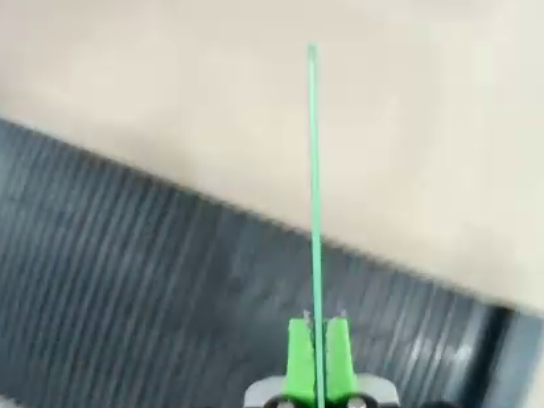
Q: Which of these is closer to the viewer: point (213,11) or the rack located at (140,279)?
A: rack located at (140,279)
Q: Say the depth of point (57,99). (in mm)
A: 318
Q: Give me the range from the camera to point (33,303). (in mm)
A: 278
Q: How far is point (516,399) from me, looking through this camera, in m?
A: 0.260
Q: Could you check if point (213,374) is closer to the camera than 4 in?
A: No
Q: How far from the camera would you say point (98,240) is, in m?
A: 0.284
